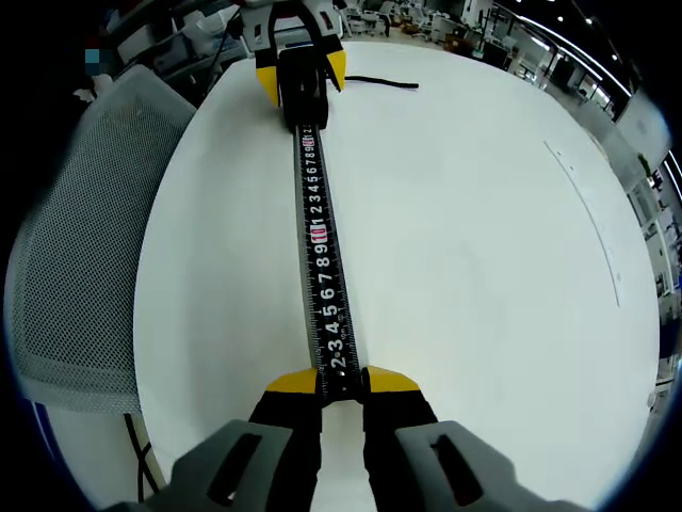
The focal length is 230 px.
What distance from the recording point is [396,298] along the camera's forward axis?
144 millimetres

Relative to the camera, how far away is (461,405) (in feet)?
0.38

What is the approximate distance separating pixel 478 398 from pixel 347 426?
0.305 feet

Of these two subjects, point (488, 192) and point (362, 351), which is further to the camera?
point (488, 192)

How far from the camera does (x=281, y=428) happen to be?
56mm

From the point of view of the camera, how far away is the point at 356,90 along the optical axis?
24.0 cm

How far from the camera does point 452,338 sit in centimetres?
13.4

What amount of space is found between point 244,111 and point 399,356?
0.33 meters

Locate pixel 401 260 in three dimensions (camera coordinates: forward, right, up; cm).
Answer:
(15.3, 3.9, 0.2)

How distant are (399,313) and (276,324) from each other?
80 millimetres

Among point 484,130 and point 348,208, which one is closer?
point 348,208

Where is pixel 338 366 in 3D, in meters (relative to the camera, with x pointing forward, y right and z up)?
(0.111, -0.003, -0.054)

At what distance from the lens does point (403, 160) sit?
0.19 m

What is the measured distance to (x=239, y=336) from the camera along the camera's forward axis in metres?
0.13

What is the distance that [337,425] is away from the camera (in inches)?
4.49

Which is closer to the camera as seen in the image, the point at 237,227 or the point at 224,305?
the point at 224,305

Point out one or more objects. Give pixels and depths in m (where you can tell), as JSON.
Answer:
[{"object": "cable", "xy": [382, 81]}, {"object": "blade", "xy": [318, 245], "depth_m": 0.141}, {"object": "table", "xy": [458, 245], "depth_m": 0.157}, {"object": "case", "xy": [303, 94], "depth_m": 0.160}]

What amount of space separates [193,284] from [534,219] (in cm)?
32.2
